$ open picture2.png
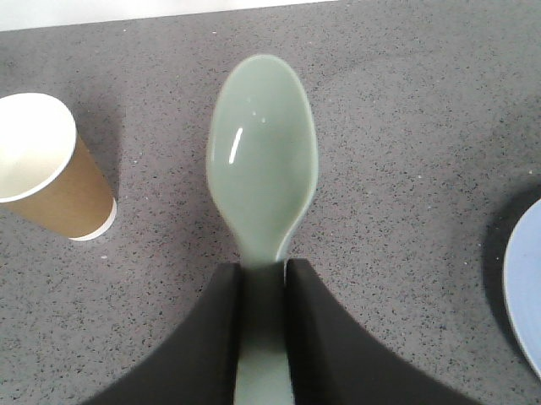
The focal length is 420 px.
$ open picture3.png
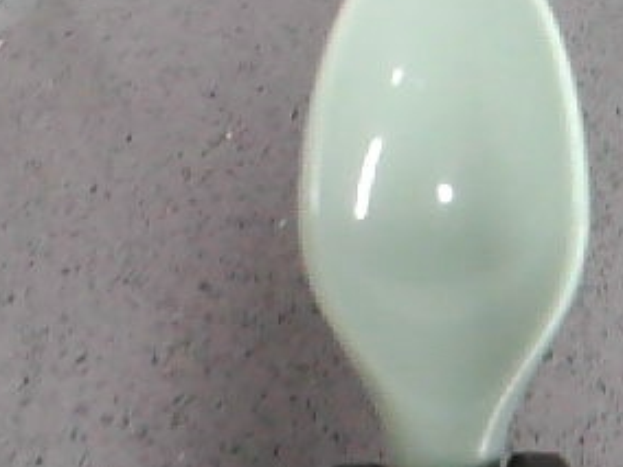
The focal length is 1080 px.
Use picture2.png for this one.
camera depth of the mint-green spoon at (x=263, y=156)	6 inches
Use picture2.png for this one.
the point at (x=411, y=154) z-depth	17 inches
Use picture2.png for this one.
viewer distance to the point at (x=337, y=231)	16 inches
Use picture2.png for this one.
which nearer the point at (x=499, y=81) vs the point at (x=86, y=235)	the point at (x=86, y=235)
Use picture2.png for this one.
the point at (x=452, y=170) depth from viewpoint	17 inches
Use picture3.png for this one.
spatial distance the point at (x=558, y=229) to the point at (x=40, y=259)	13 inches
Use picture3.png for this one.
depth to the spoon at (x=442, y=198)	6 inches
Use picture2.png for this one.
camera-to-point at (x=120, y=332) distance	14 inches
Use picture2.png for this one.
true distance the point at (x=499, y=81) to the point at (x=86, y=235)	18 inches
